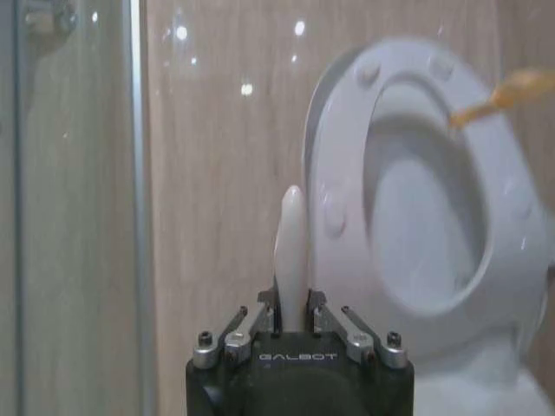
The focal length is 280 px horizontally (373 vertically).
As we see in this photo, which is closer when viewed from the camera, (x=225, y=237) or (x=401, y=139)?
(x=401, y=139)

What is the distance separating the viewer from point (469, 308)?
42.0 centimetres

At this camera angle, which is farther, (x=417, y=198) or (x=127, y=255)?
(x=127, y=255)

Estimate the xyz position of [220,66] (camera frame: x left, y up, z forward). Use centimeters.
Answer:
(18.3, 32.9, 84.8)

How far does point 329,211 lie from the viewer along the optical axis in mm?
427

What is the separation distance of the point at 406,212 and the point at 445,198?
0.259ft

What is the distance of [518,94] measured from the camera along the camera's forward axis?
0.466m

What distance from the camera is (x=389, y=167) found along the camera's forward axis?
0.561 metres

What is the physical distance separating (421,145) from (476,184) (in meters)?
0.117

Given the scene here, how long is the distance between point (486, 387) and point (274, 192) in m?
0.564

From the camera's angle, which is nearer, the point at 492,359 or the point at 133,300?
the point at 492,359

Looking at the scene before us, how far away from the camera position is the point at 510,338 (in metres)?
0.428

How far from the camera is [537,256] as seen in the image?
0.410 m

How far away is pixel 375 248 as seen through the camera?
53.4cm

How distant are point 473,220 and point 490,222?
0.082 m

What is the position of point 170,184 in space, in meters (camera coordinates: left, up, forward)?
(0.318, 0.061, 0.808)

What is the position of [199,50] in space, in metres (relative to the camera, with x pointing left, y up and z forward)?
(0.249, 0.366, 0.850)

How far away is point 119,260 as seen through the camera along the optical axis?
729 mm

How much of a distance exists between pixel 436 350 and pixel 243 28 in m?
0.805

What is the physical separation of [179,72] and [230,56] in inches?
6.05

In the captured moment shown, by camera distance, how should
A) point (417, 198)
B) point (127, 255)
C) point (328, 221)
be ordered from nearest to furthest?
point (328, 221)
point (417, 198)
point (127, 255)

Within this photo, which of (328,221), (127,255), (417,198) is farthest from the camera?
(127,255)

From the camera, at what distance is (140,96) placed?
0.794m
